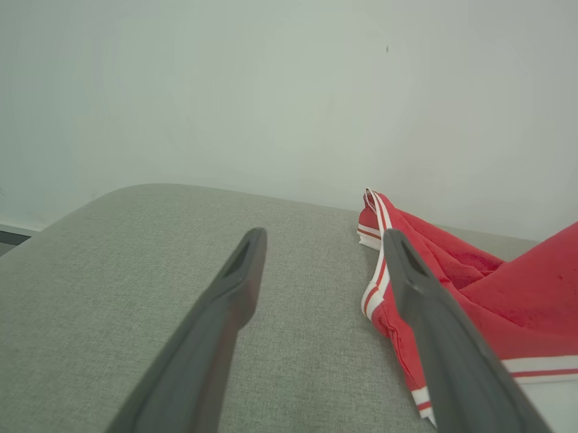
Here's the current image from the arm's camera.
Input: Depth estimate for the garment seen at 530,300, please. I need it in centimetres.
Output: Roughly 21.8 centimetres
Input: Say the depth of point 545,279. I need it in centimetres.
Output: Roughly 21.6 centimetres
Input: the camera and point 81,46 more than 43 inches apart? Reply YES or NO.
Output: NO
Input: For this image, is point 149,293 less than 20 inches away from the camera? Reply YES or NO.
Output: YES
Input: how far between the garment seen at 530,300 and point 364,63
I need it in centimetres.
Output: Roughly 48.1 centimetres
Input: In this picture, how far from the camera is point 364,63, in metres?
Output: Roughly 0.539 metres
